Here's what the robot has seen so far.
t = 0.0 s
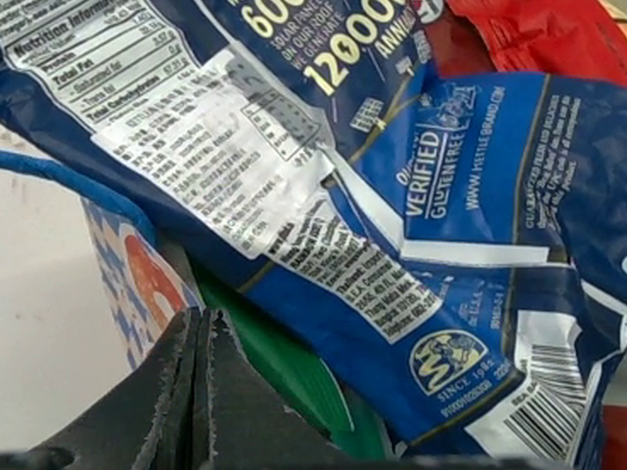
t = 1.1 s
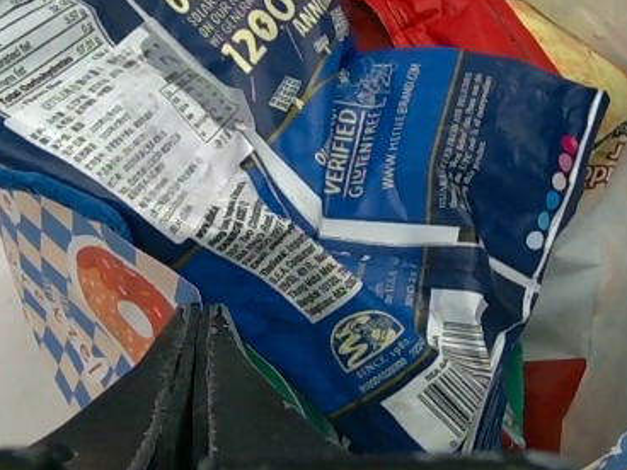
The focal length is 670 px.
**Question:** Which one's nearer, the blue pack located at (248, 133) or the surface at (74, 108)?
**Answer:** The surface at (74, 108)

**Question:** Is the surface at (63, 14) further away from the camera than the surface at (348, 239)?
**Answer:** Nope

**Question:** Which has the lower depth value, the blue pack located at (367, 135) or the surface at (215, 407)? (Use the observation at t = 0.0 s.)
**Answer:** The surface at (215, 407)

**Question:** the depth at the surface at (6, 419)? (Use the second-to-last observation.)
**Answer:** 370 mm

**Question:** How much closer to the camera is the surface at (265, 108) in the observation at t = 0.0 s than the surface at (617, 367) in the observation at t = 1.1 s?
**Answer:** 95 mm

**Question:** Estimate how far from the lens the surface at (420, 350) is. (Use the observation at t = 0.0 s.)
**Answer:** 174 mm

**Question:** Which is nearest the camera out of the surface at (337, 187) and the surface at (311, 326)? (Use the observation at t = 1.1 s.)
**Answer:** The surface at (311, 326)

